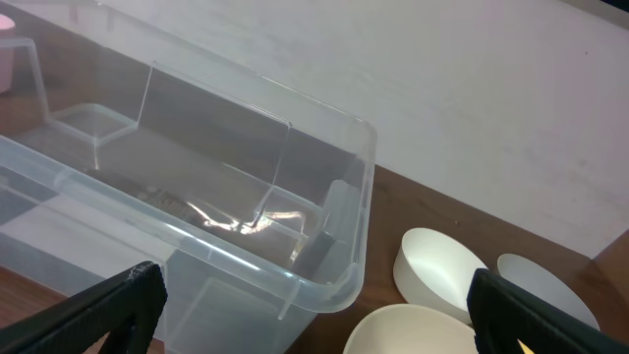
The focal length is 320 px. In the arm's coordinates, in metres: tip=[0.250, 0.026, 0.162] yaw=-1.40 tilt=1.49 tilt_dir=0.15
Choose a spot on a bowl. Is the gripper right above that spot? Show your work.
Bowl: at (523, 271)
Spot straight below the gripper: below the picture
Gap right in the picture ~ 0.333 m
Gap up in the picture ~ 0.236 m
Picture right, in the arm's axes = (cos(yaw), sin(yaw)) = (cos(-1.40), sin(-1.40)) = (0.170, -0.985)
Picture up, in the arm's axes = (-sin(yaw), cos(yaw)) = (0.985, 0.170)
Move = gap right * picture right + gap up * picture up = 0.333 * (0.170, -0.985) + 0.236 * (0.985, 0.170) = (0.289, -0.288) m
New position = tip + move = (0.250, 0.026) + (0.289, -0.288) = (0.539, -0.262) m
Distance to move = sqrt(0.289**2 + (-0.288)**2) = 0.408 m
Lined up (within 0.02 m)? 0.408 >= 0.02, so no
